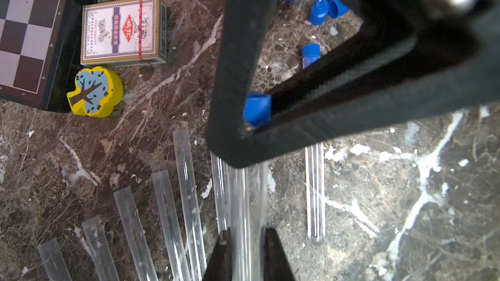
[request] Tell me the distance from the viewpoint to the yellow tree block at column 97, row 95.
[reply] 21.9 cm
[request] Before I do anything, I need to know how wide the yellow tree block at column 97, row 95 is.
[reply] 5.0 cm
